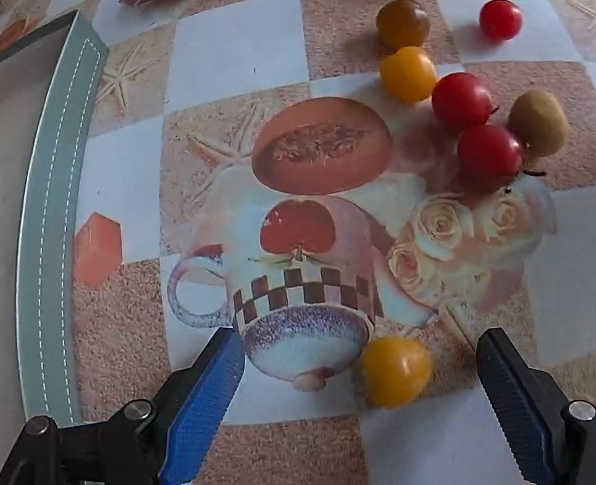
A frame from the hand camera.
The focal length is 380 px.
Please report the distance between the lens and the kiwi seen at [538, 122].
It's 10.6cm away.

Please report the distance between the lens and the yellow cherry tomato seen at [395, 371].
It's 10.2cm away.

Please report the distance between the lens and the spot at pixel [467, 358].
It's 11.3cm away.

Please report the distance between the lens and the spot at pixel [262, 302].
It's 13.0cm away.

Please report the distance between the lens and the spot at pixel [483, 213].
It's 12.2cm away.

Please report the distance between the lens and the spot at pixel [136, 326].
It's 13.6cm away.

